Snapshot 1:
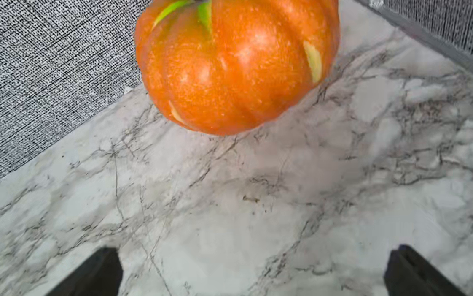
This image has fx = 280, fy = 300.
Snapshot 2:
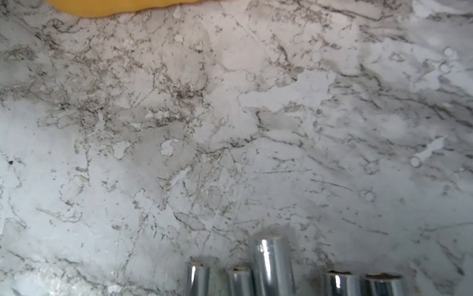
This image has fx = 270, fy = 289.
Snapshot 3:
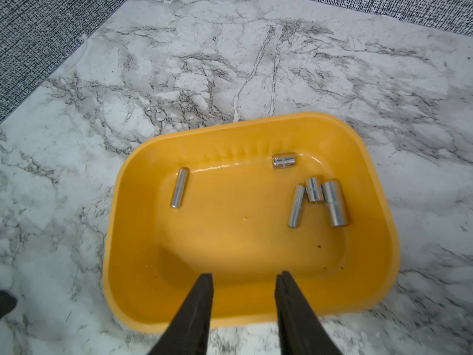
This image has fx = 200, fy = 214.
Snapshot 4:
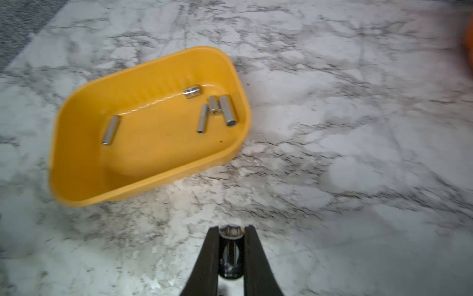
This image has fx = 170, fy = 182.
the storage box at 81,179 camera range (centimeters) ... 22
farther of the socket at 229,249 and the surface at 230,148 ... surface at 230,148
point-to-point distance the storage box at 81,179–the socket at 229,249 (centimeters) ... 24
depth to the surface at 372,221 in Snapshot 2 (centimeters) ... 14
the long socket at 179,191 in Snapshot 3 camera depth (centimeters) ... 25
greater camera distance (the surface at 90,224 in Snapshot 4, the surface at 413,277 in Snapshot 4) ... surface at 90,224 in Snapshot 4
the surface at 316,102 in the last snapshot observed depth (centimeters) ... 26
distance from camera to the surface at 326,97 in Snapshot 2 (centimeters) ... 15
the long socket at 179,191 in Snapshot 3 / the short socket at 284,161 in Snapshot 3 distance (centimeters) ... 13
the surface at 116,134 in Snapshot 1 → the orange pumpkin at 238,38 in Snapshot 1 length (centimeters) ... 29
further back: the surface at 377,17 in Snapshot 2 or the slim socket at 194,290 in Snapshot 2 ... surface at 377,17 in Snapshot 2
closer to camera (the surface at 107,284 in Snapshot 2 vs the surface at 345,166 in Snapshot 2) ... surface at 107,284 in Snapshot 2
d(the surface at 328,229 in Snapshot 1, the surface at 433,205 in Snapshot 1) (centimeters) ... 8
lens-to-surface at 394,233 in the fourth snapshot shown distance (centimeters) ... 19
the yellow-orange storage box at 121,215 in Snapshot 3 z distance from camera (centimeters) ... 20
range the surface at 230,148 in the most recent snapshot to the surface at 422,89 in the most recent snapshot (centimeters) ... 31
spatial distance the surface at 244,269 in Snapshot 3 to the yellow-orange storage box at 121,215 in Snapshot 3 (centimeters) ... 14
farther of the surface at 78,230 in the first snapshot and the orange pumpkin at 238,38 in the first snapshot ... surface at 78,230 in the first snapshot
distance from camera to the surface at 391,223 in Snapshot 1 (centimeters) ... 22
